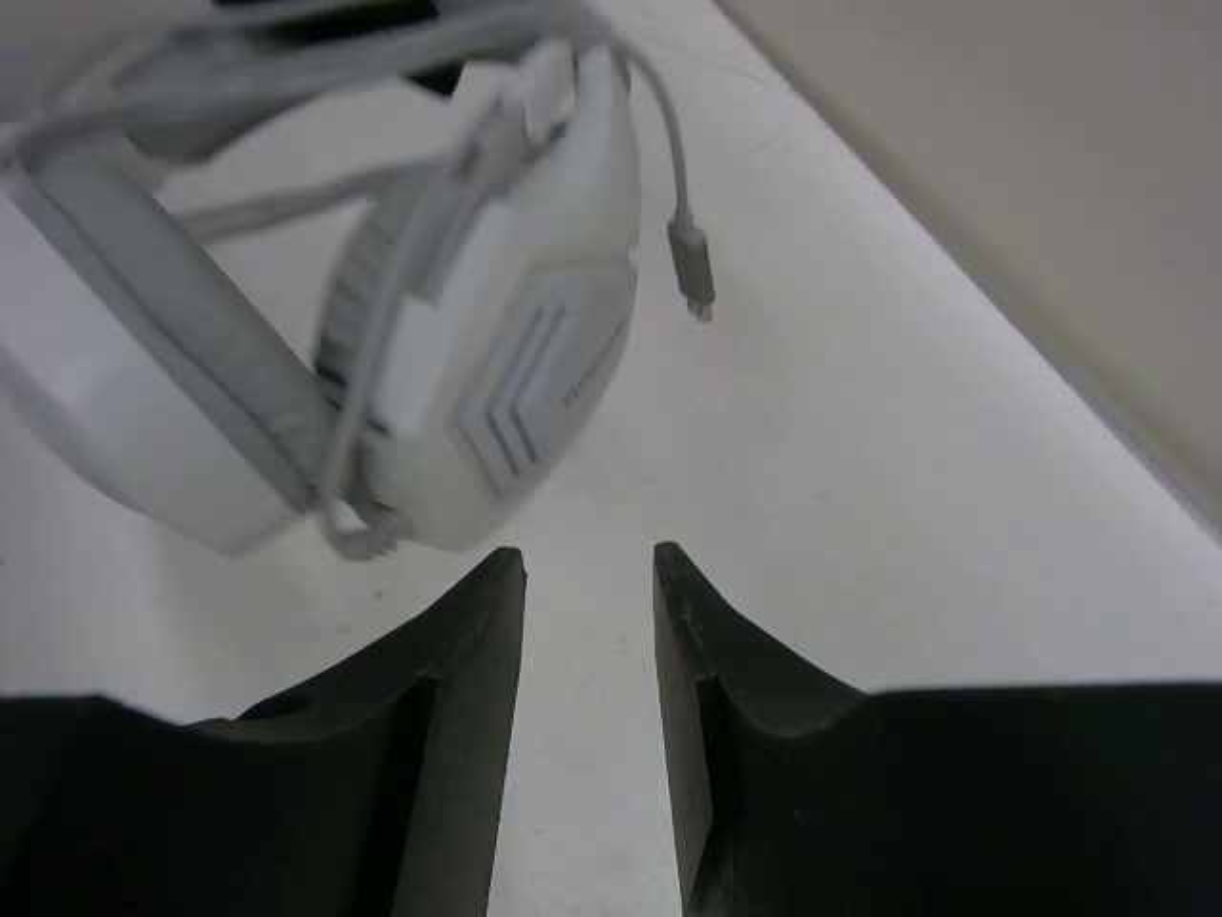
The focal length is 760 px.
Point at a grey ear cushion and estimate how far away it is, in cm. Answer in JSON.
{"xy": [201, 316], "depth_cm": 15.6}
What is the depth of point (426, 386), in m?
0.179
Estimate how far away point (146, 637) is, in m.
0.429
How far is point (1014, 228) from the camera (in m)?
0.544
